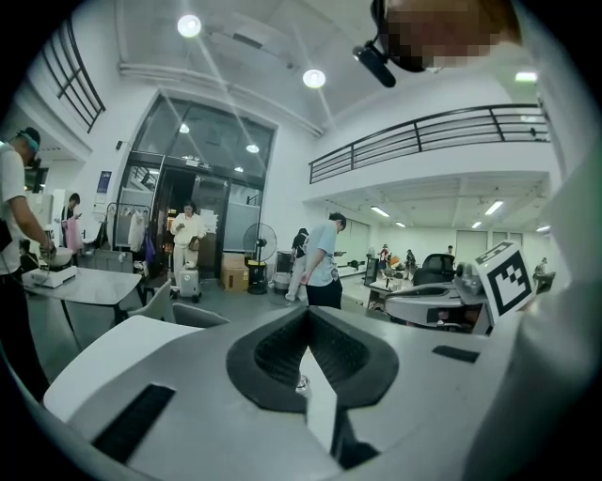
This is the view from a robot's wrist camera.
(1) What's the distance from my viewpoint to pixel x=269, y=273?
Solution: About 329.4 centimeters
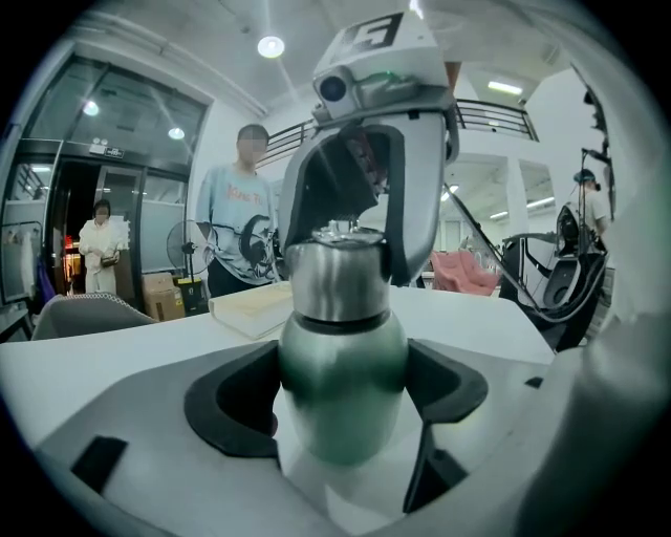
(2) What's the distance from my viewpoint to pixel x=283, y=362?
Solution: About 7.7 centimeters
